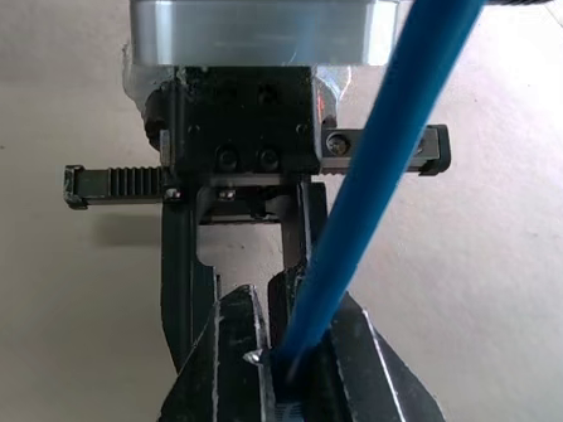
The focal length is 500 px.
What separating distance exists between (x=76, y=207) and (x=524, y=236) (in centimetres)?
15.1

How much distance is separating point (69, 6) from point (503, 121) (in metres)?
0.191

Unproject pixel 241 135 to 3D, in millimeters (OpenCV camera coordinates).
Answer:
(-10, -17, 116)

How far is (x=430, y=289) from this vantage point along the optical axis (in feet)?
0.533

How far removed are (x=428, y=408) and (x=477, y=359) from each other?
0.096 meters

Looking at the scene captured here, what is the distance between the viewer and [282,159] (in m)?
0.119

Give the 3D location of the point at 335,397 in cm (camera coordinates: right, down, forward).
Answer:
(0.7, 2.4, 6.3)

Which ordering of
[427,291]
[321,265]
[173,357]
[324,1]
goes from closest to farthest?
[321,265], [324,1], [173,357], [427,291]

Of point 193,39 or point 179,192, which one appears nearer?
point 193,39

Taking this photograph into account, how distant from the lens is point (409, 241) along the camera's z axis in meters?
0.173

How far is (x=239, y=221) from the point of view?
0.517ft

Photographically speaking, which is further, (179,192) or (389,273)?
(389,273)

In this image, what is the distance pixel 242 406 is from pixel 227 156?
2.69 inches

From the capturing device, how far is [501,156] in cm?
20.5

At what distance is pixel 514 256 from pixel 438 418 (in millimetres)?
126

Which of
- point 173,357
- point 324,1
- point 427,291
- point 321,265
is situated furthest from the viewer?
point 427,291

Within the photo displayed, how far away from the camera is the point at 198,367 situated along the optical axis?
0.067m

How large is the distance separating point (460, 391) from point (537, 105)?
142 millimetres

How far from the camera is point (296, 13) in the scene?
9.4 centimetres

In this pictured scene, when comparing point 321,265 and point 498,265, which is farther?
point 498,265

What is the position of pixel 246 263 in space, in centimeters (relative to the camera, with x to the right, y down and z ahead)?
(-1.1, 1.7, 15.4)

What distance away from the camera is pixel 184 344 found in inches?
4.71

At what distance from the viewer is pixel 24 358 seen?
12.8 centimetres
